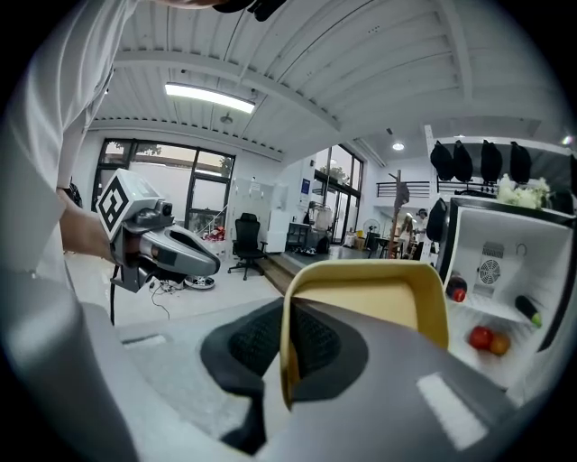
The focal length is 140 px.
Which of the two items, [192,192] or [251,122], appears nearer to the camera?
[251,122]

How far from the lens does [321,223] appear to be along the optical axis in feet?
14.885

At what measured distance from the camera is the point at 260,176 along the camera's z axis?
335.5 centimetres

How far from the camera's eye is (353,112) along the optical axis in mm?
1577

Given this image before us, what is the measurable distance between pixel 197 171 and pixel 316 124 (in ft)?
9.269

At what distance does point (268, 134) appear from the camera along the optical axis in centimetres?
265.1

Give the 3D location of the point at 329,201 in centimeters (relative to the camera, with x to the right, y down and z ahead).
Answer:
(148.3, -102.6, 488.7)

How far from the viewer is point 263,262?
9.749 ft

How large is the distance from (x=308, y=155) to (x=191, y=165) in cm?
278.4

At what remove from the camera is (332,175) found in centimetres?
482.2

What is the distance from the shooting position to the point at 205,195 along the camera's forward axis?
296.5cm

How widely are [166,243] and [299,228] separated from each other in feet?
12.951

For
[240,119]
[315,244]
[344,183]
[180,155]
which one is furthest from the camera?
[344,183]

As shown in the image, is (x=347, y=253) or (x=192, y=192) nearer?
(x=192, y=192)

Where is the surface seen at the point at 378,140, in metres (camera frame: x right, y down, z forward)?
(3.522, -3.539, 4.284)

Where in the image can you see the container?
[380, 303]

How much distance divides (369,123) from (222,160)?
3.222 meters

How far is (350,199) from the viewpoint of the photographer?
5.379m
